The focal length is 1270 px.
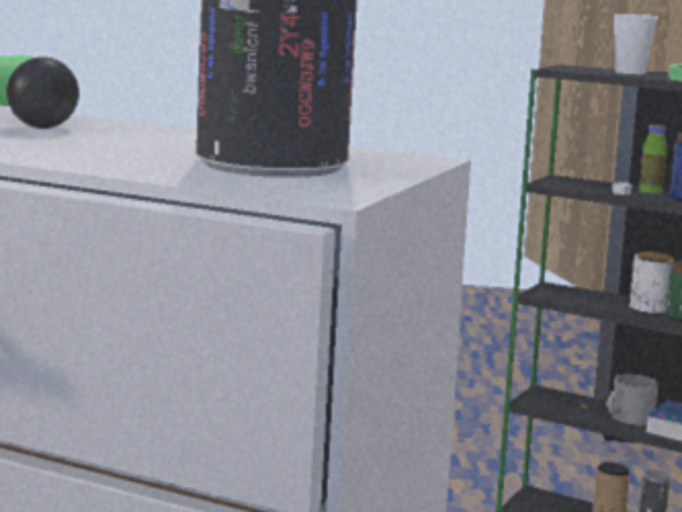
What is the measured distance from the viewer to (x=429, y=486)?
2.186 feet

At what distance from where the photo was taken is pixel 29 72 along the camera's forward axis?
26.23 inches

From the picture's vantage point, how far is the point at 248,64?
0.567 m

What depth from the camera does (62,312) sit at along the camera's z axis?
0.569 m

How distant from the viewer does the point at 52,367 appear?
0.577 metres

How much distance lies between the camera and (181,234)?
0.537 meters

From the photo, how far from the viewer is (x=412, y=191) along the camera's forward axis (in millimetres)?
578

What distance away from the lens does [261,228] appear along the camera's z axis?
0.521 metres

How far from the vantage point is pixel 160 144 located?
657 millimetres

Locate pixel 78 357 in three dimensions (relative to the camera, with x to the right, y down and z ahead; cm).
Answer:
(-11.8, 4.6, 57.0)
